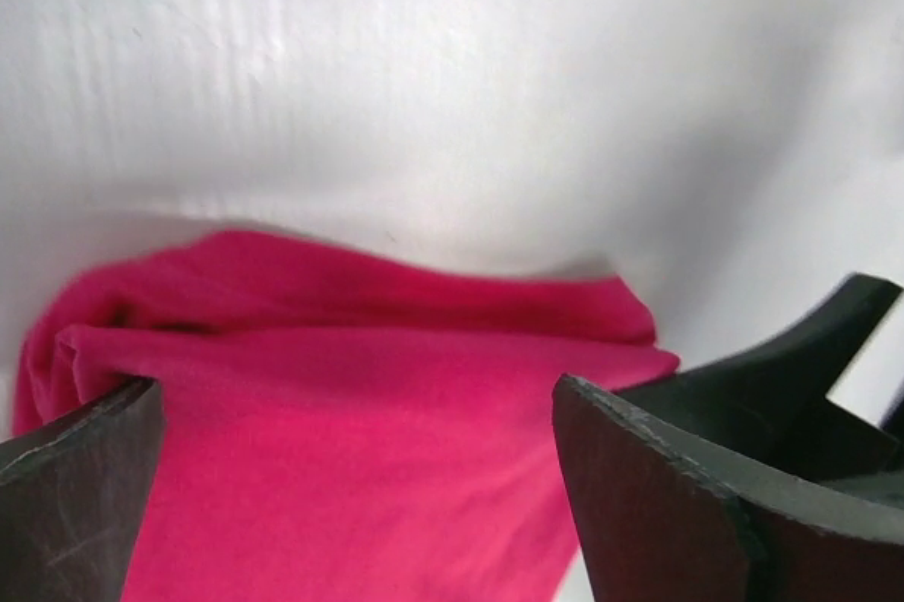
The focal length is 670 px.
1. How much more must the gripper move forward for its fingers to be level with the folded shirt at (353, 456)? Use mm.
approx. 18 mm
2. how much to nudge the hand left or right for the folded shirt at (353, 456)
Use mm.
left 3 mm
